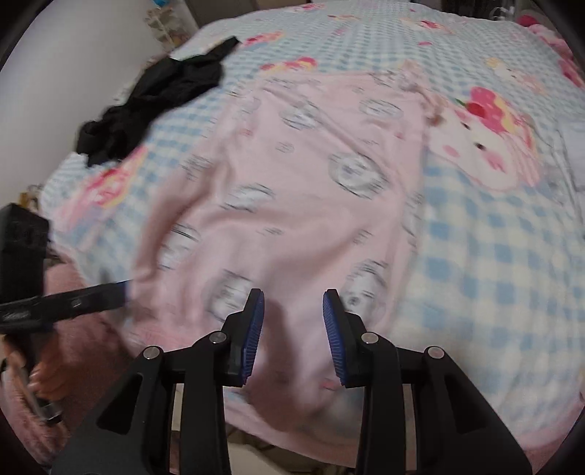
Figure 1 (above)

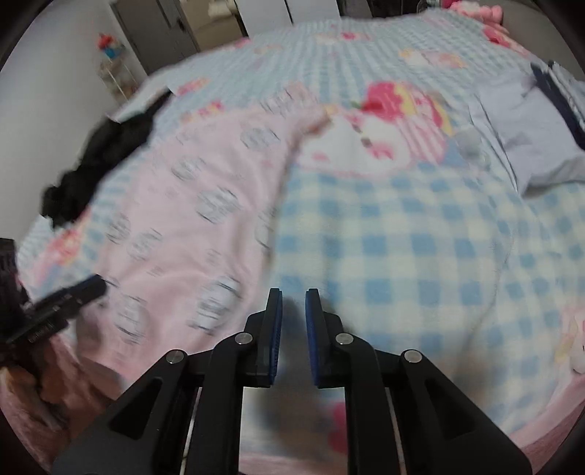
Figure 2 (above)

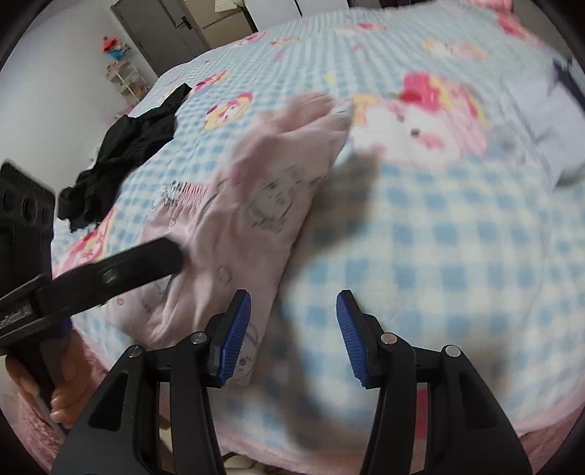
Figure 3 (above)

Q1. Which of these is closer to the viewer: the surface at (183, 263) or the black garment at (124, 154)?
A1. surface at (183, 263)

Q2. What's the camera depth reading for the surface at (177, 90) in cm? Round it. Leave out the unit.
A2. 54

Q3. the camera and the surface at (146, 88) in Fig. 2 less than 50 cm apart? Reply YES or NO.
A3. NO

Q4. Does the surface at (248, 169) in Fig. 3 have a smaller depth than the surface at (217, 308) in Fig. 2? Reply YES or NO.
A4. YES

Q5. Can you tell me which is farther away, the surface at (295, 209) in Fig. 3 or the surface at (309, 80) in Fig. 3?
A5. surface at (309, 80) in Fig. 3

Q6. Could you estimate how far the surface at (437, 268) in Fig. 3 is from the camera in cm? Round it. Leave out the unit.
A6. 11

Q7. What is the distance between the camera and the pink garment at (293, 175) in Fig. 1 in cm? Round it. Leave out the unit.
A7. 18

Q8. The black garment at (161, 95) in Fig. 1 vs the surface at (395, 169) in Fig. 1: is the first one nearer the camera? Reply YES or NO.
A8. NO

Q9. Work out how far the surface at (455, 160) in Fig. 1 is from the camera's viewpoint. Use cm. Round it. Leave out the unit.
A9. 15

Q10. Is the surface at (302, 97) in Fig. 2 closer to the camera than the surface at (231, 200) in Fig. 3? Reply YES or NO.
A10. NO

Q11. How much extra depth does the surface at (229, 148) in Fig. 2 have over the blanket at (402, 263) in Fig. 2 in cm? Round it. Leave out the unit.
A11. 12

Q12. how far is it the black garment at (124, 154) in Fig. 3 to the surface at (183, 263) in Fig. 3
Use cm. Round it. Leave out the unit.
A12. 45

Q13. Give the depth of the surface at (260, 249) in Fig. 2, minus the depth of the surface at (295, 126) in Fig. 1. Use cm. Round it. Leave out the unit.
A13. -6

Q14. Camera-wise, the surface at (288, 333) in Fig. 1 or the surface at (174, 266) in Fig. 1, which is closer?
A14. surface at (288, 333) in Fig. 1

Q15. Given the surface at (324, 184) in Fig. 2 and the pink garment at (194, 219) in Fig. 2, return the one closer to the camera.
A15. surface at (324, 184) in Fig. 2

